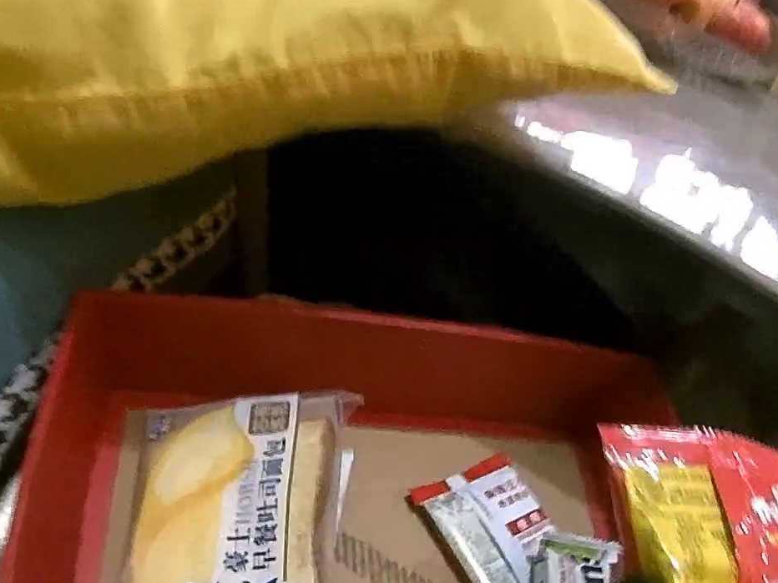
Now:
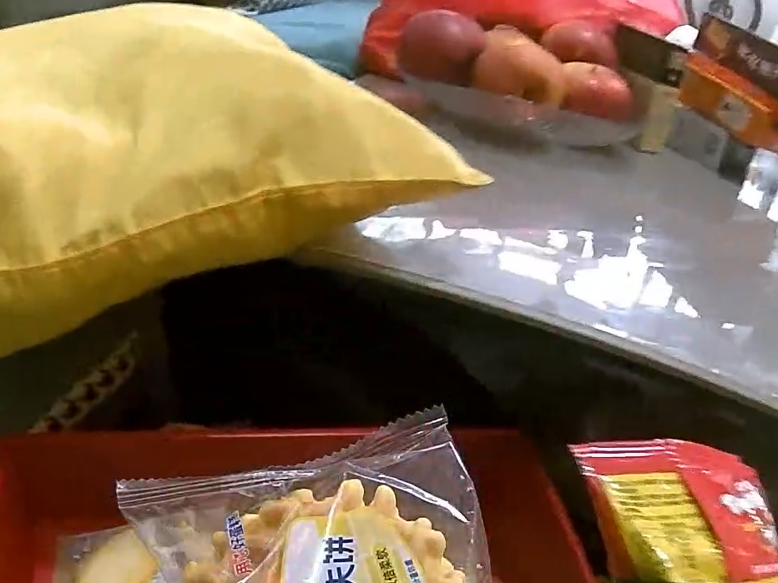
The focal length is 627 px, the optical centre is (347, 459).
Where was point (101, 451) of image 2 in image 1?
[186, 318]
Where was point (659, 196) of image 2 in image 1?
out of view
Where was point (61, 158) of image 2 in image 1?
out of view
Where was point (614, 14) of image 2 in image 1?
out of view
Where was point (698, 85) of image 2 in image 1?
out of view
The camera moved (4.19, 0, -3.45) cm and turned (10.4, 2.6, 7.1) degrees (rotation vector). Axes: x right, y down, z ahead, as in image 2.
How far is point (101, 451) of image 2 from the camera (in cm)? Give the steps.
In image 1: (186, 318)
Lens distortion: too large to triangulate
Estimated depth ≈ 30.4 cm
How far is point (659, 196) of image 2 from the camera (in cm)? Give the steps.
In image 1: out of view, so can't triangulate
Estimated depth ≈ 43.3 cm
